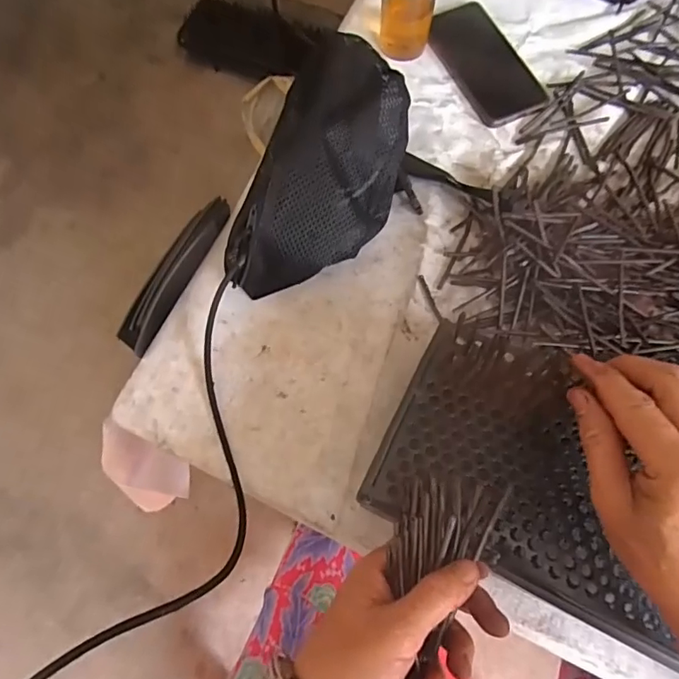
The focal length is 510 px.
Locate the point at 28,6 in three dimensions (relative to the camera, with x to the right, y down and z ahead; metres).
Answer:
(-0.971, -1.038, 1.580)

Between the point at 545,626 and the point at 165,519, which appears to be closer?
the point at 545,626

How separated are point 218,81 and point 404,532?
4.505 feet

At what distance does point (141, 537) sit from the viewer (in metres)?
0.959

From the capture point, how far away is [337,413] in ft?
1.391

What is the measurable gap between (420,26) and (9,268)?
40.98 inches

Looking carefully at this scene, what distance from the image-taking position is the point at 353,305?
461 mm

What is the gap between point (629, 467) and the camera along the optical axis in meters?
0.260

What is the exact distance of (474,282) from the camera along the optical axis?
46.6 cm

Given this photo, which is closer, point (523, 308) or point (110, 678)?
point (523, 308)

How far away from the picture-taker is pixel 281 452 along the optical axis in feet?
1.350

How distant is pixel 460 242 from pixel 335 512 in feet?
0.899

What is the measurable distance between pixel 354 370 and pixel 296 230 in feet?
0.421

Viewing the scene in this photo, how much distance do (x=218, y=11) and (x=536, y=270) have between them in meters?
1.206

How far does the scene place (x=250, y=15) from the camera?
47.94 inches

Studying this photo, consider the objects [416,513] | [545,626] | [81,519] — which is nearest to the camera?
[416,513]

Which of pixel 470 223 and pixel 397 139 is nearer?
pixel 397 139

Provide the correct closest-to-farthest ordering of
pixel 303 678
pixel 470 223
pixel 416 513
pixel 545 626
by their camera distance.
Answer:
1. pixel 303 678
2. pixel 416 513
3. pixel 545 626
4. pixel 470 223

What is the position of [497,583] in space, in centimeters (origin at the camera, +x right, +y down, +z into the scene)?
(11.8, 18.2, 37.8)

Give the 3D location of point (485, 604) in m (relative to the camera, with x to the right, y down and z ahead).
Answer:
(0.082, 0.149, 0.285)

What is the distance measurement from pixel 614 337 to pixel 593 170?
0.611 feet

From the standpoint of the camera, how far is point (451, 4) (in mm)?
599

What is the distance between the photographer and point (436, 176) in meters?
0.512
